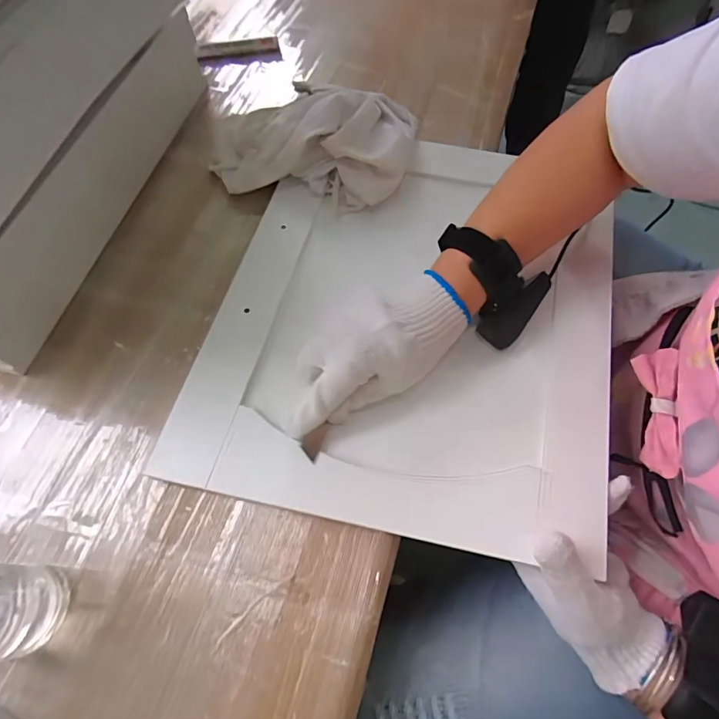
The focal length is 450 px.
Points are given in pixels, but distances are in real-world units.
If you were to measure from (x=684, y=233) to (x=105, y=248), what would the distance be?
63.4cm

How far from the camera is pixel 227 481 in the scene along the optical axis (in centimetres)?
34.4

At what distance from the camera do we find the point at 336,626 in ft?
1.003

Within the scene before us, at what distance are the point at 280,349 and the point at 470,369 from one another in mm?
160

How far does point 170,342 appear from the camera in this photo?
41.0 cm

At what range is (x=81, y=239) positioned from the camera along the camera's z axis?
458 millimetres

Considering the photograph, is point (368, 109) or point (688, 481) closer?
point (688, 481)

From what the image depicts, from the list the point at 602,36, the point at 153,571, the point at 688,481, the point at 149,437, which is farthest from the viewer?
the point at 602,36

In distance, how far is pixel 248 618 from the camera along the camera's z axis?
1.028 feet

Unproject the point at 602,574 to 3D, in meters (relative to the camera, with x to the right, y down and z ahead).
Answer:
(0.167, 0.147, 0.290)

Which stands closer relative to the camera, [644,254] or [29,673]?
[29,673]

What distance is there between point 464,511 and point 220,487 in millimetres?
179

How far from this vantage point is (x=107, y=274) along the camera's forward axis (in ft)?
1.479

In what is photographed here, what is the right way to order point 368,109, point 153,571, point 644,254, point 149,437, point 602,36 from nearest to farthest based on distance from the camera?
point 153,571
point 149,437
point 368,109
point 644,254
point 602,36

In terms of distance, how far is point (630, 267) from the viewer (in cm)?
52.4

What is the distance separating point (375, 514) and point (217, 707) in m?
0.145

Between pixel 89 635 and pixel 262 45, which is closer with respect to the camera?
pixel 89 635

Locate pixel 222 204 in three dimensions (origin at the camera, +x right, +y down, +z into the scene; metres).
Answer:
(-0.136, -0.158, 0.475)

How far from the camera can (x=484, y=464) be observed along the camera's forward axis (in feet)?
1.086

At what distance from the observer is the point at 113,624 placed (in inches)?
12.66

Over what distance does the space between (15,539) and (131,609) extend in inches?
4.04

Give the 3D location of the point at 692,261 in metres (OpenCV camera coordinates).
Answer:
(0.397, -0.116, 0.485)

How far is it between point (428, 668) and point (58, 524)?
290 mm
